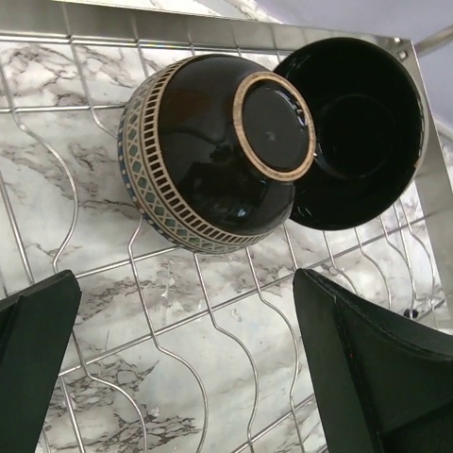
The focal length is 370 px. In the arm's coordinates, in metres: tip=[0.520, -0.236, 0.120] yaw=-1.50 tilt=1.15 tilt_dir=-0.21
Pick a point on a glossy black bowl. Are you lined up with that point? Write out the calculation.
Glossy black bowl: pixel (361, 94)
Spot straight below the gripper: (109, 287)
Gap right in the picture ≈ 0.109 m
Gap up in the picture ≈ 0.109 m
Picture right, in the arm's axes = (cos(yaw), sin(yaw)) = (cos(-1.50), sin(-1.50)) = (0.071, -0.997)
Picture up, in the arm's axes = (-sin(yaw), cos(yaw)) = (0.997, 0.071)
Move = gap right × picture right + gap up × picture up = 0.109 × (0.071, -0.997) + 0.109 × (0.997, 0.071) = (0.116, -0.101) m
New position = tip + move = (0.520, -0.236) + (0.116, -0.101) = (0.636, -0.337) m
Length of the move = √(0.116² + (-0.101)²) = 0.154 m
Lined up (within 0.02 m)? 0.154 ≥ 0.02, so no
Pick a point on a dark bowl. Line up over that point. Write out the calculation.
Dark bowl: pixel (216, 142)
Spot straight below the gripper: (109, 287)
Gap right in the picture ≈ 0.013 m
Gap up in the picture ≈ 0.060 m
Picture right, in the arm's axes = (cos(yaw), sin(yaw)) = (cos(-1.50), sin(-1.50)) = (0.071, -0.997)
Picture up, in the arm's axes = (-sin(yaw), cos(yaw)) = (0.997, 0.071)
Move = gap right × picture right + gap up × picture up = 0.013 × (0.071, -0.997) + 0.060 × (0.997, 0.071) = (0.061, -0.009) m
New position = tip + move = (0.520, -0.236) + (0.061, -0.009) = (0.581, -0.245) m
Length of the move = √(0.061² + (-0.009)²) = 0.062 m
Lined up before the move (within 0.02 m)? 0.062 ≥ 0.02, so no
